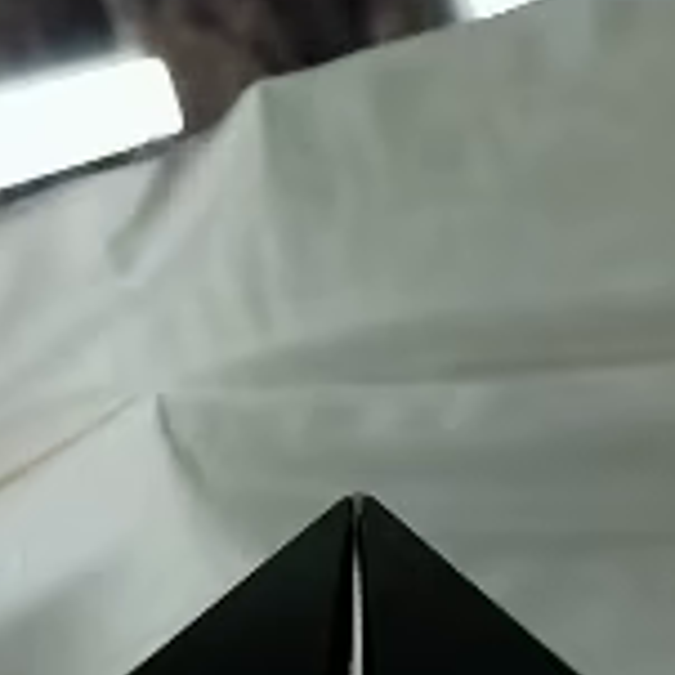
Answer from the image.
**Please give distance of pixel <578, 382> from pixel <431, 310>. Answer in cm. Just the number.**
6.7

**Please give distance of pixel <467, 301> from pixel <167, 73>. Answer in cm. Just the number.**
11.1

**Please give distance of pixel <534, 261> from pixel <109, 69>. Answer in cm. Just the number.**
14.5

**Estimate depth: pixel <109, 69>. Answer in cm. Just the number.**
25.5

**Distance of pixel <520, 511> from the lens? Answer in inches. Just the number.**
13.4

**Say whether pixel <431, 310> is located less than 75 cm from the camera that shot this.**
Yes

